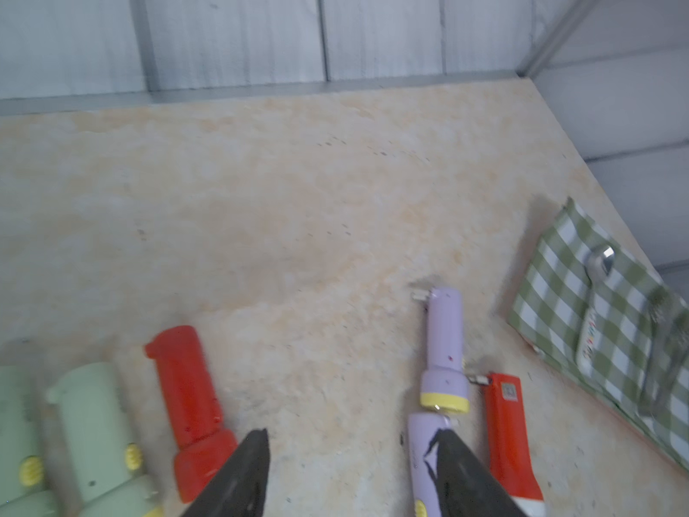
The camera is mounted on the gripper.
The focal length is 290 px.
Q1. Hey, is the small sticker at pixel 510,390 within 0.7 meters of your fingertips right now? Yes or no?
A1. yes

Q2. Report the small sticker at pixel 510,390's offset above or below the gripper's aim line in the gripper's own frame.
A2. down by 0.144 meters

